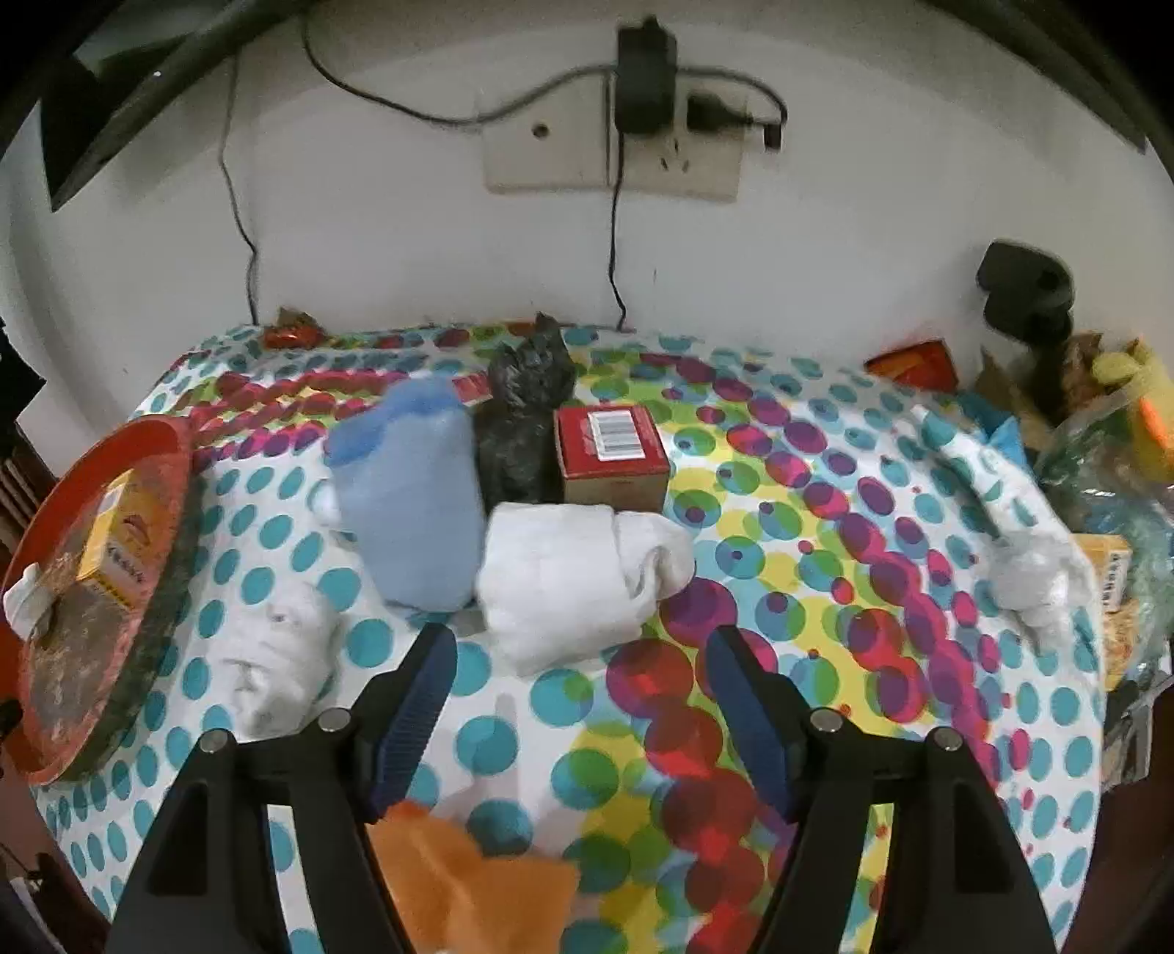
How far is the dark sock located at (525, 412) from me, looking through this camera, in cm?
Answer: The depth is 20.1 centimeters.
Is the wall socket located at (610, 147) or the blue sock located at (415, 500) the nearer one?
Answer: The blue sock, by the look of it.
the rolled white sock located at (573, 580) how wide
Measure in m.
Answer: Something like 0.073 meters.
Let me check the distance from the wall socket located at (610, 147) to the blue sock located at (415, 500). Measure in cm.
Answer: Straight line: 24.6 centimeters.
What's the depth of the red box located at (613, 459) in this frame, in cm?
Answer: Close to 18.2 centimeters.
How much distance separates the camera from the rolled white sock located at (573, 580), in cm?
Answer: It's 14.4 centimeters away.
